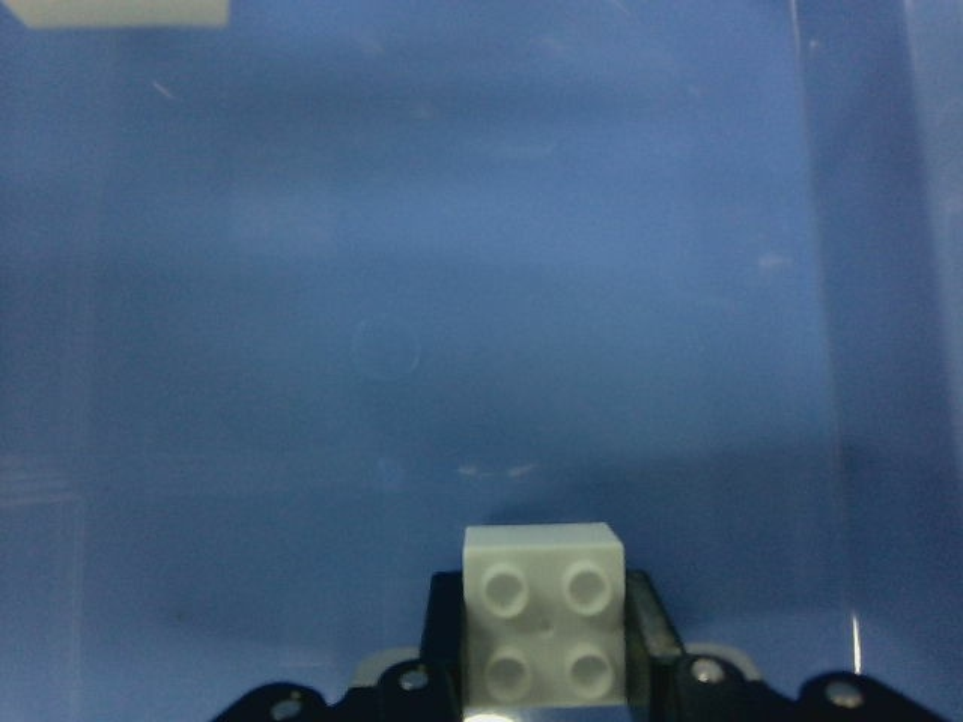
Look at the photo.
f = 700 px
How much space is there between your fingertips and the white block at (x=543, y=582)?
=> 3 cm, roughly.
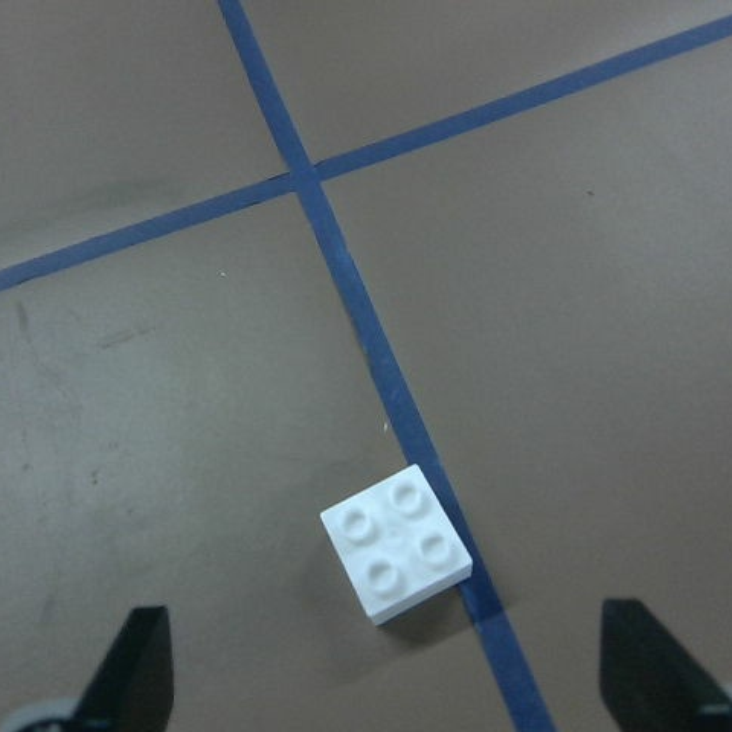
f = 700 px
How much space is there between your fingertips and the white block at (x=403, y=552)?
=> 3 cm, roughly.
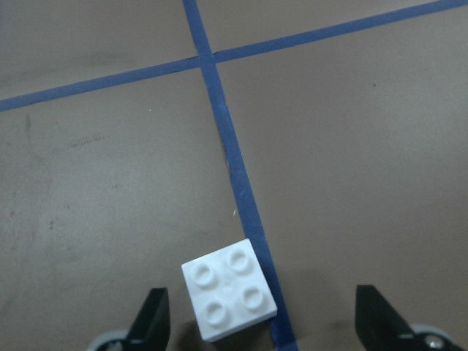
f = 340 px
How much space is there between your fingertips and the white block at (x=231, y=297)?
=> 3 cm, roughly.
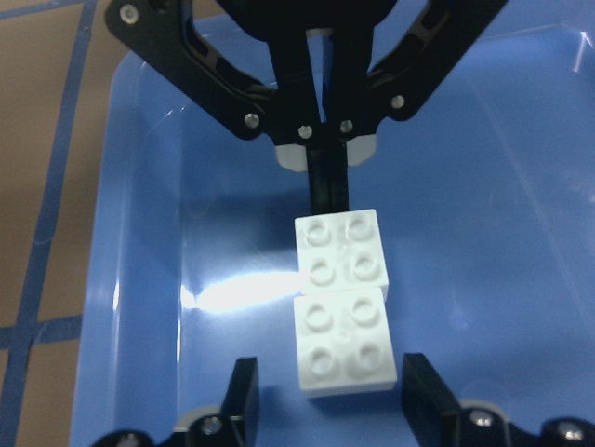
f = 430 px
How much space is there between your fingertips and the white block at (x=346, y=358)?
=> 2 cm, roughly.
